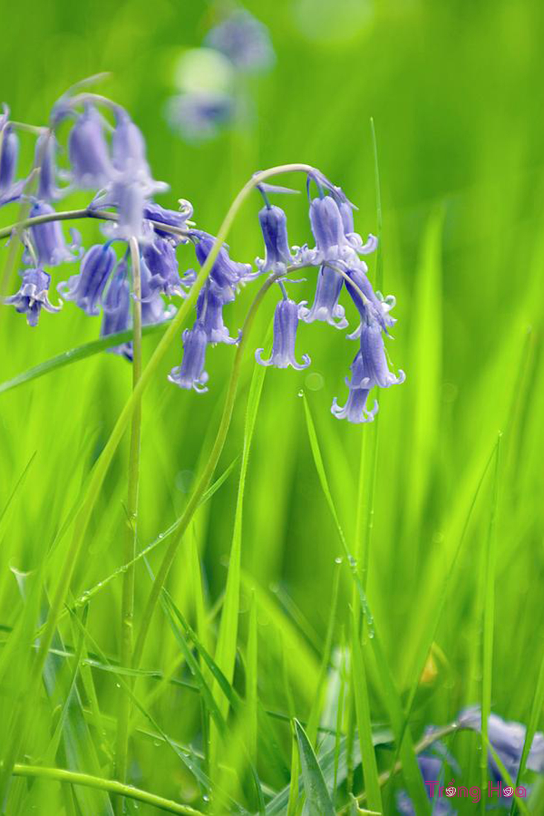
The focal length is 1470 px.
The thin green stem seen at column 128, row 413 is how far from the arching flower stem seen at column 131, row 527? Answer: about 4.5 cm
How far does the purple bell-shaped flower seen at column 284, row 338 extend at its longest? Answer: about 1.8 cm
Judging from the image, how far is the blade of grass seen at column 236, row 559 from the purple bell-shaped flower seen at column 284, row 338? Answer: about 6.4 cm
